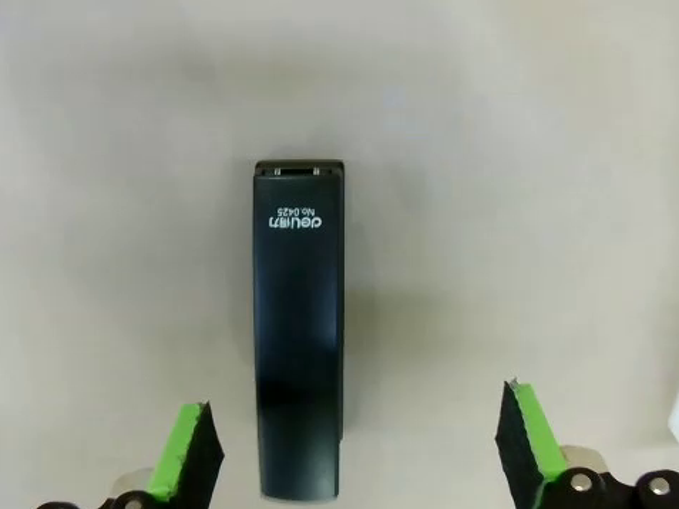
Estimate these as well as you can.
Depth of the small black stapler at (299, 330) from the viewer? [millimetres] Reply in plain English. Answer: Measured from the camera, the small black stapler at (299, 330) is 159 mm away.
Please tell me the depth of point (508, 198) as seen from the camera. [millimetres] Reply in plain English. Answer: Measured from the camera, point (508, 198) is 197 mm away.
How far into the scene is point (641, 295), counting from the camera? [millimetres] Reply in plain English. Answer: Point (641, 295) sits 209 mm from the camera.
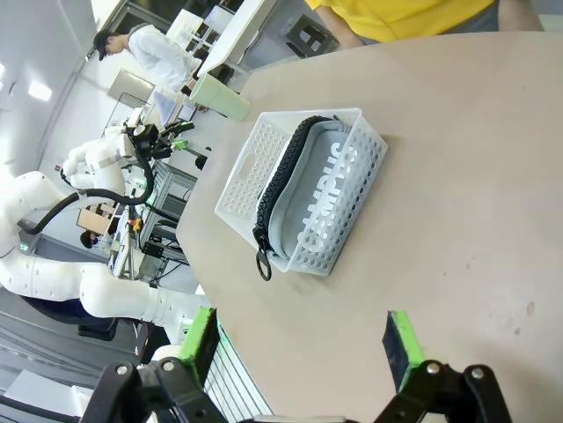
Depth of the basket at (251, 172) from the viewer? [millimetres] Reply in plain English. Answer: Measured from the camera, the basket at (251, 172) is 606 mm away.
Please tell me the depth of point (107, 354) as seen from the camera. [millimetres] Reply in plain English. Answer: Measured from the camera, point (107, 354) is 2896 mm away.
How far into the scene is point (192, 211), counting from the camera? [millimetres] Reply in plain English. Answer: Point (192, 211) sits 951 mm from the camera.
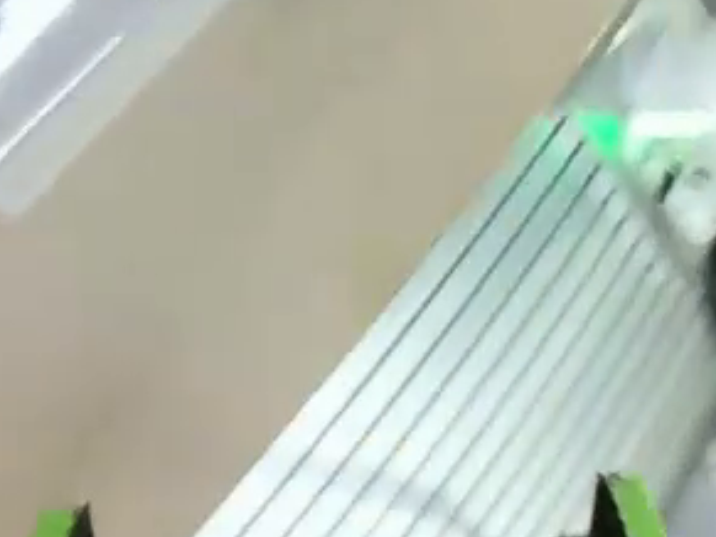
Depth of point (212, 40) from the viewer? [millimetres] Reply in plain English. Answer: Measured from the camera, point (212, 40) is 432 mm away.
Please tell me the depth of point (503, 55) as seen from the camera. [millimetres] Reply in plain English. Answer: Measured from the camera, point (503, 55) is 541 mm away.
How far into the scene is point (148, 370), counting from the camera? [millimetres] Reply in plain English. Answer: Point (148, 370) sits 418 mm from the camera.
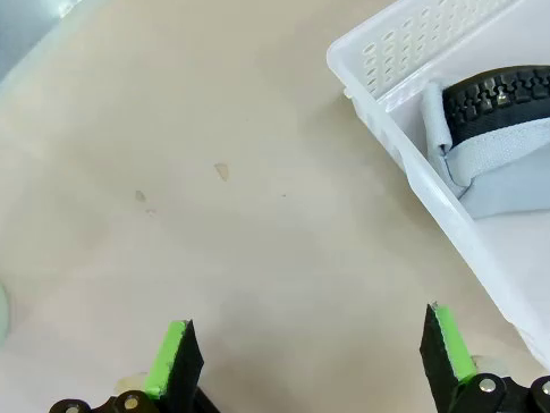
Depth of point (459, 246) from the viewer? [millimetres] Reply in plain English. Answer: Measured from the camera, point (459, 246) is 164 mm away.
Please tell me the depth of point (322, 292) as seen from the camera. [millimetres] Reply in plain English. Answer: Measured from the camera, point (322, 292) is 240 mm away.
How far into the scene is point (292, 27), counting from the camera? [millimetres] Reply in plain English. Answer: Point (292, 27) sits 265 mm from the camera.
